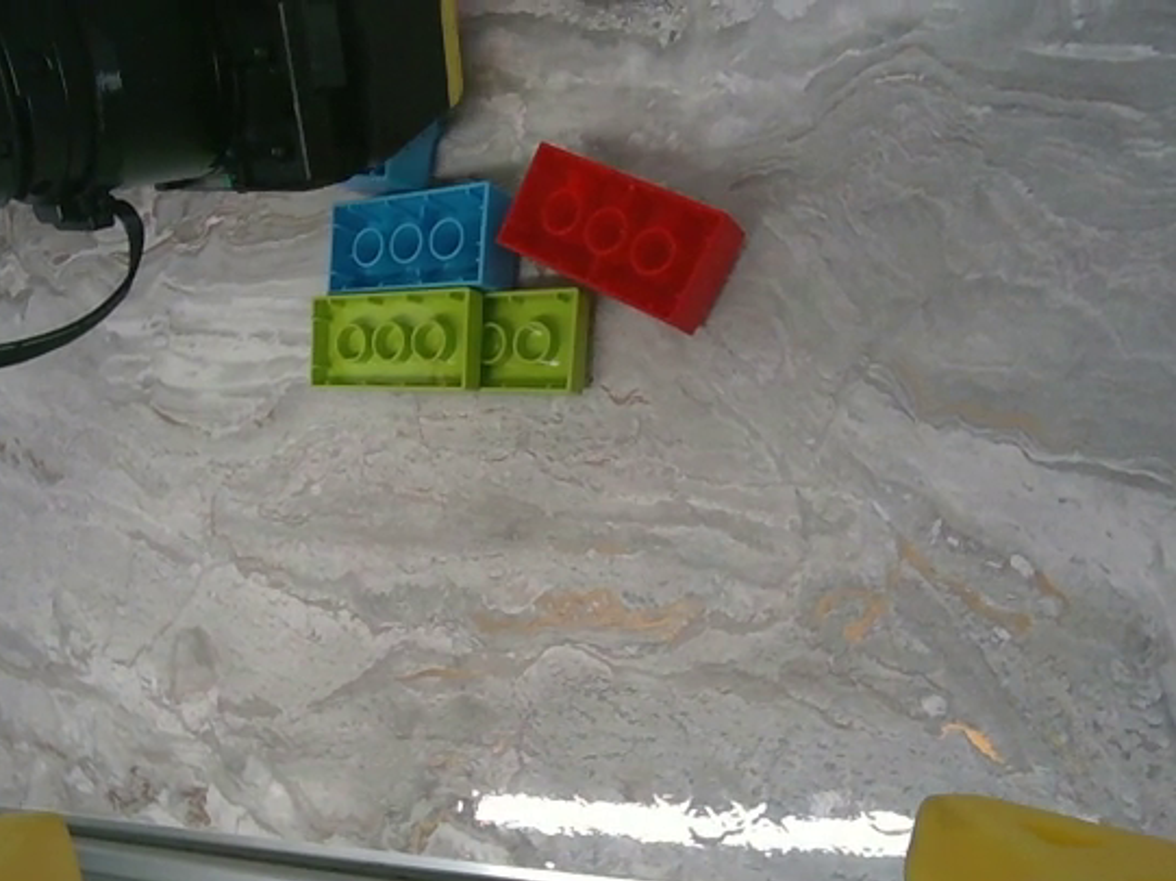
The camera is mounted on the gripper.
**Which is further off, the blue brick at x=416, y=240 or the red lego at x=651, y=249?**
the blue brick

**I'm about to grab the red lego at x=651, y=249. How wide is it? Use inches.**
1.2 in

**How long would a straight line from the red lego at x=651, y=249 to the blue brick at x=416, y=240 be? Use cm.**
8.4 cm

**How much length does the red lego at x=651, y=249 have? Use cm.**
6.6 cm

